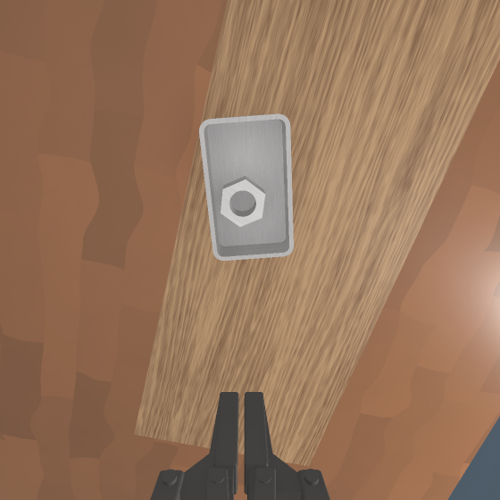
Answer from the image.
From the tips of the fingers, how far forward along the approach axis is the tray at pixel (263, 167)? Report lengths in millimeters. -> Around 217 mm forward.
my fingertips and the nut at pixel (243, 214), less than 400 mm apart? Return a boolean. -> true
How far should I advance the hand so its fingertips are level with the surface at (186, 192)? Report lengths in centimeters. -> It's 22.0 cm.
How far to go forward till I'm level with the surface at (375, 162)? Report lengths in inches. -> Close to 8.7 in.
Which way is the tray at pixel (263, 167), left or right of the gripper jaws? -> Looks like right.
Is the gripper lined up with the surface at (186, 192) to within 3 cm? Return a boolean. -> false
